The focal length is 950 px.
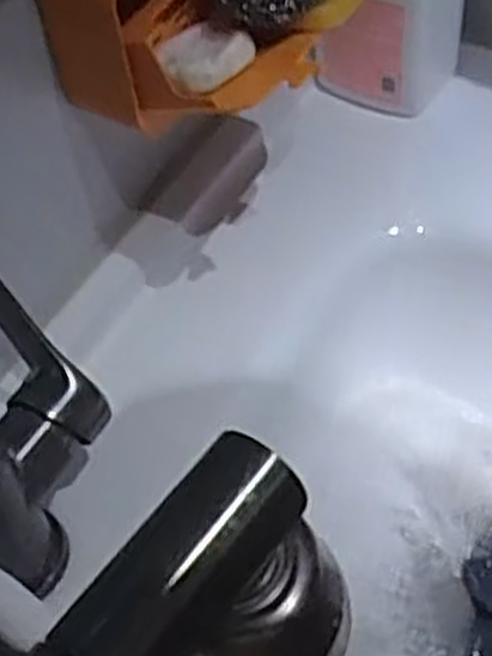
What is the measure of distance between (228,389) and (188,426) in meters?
0.032

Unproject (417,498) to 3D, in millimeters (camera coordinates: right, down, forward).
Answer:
(98, 97, 545)

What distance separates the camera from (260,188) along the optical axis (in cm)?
59.8

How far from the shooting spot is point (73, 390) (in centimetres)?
42.2

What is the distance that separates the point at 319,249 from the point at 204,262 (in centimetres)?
7.2

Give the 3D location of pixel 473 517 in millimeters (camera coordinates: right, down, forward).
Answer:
(128, 107, 539)

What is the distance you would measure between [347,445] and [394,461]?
29 millimetres

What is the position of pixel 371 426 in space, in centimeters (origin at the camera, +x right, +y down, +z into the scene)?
(7.5, 5.9, 57.1)

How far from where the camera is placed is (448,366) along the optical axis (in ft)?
1.880

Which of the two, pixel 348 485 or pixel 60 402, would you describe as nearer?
pixel 60 402

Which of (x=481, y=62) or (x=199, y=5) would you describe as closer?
(x=199, y=5)

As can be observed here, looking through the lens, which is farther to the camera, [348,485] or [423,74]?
[423,74]

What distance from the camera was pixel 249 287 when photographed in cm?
56.2

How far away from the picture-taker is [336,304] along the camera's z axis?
0.571 meters

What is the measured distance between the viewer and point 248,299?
56.3 centimetres

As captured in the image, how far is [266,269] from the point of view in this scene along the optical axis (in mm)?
566

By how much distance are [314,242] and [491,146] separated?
0.136 m

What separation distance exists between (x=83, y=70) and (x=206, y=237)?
0.482 ft

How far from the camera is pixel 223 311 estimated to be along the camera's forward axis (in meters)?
0.563

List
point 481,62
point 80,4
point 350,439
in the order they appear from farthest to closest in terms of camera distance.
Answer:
point 481,62
point 350,439
point 80,4

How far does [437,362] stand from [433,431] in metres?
0.042

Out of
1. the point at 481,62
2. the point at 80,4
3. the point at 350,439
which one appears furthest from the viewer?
the point at 481,62

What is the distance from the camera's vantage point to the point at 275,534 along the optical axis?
22.8 centimetres
